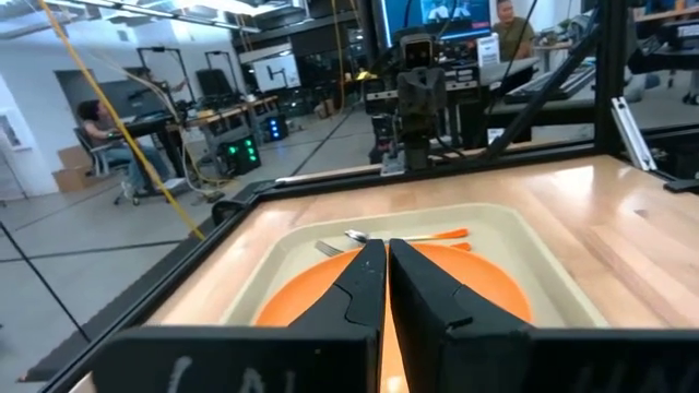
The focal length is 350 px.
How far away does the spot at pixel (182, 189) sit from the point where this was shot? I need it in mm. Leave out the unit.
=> 5204
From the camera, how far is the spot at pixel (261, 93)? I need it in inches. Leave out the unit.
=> 231.8
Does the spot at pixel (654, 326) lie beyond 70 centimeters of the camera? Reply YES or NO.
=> NO
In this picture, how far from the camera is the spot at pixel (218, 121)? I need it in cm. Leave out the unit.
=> 529.3
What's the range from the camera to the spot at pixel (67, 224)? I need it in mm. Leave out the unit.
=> 4658
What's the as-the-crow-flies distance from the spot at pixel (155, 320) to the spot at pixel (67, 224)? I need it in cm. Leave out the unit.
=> 550.3
